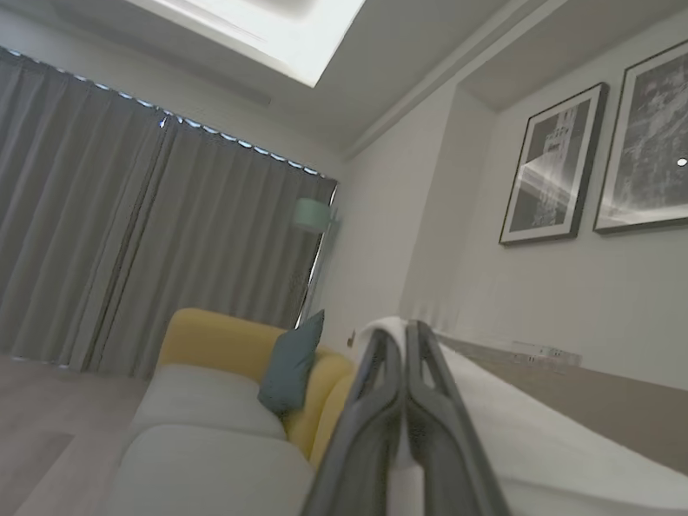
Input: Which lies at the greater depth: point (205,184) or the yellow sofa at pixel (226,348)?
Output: point (205,184)
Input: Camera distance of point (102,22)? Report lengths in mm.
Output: 3305 millimeters
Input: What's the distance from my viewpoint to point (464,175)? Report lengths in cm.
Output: 221.0 centimeters
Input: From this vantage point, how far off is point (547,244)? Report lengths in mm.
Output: 1605 millimeters
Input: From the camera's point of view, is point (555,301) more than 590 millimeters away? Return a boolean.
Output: true
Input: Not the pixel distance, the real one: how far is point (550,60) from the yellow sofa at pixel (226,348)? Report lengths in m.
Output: 2.427 meters
